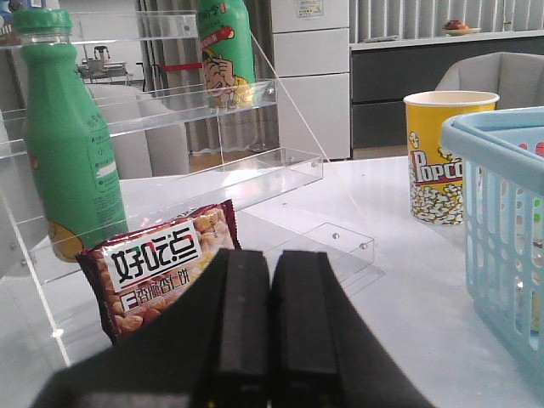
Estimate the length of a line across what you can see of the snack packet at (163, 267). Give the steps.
True size ≈ 13.1 cm
Opposite edges: (97, 297), (236, 235)
Size in the image = √((236 − 97)² + (297 − 235)²) = 152 px
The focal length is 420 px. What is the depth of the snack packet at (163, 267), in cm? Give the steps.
Depth = focal length × true size ÷ size in the image = 420 × 13.1 ÷ 152 = 36.2 cm
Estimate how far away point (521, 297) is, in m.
0.336
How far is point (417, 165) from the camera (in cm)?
59.1
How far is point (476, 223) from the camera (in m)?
0.381
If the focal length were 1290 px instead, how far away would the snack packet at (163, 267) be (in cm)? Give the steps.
Depth = focal length × true size ÷ size in the image = 1290 × 13.1 ÷ 152 = 111.2 cm
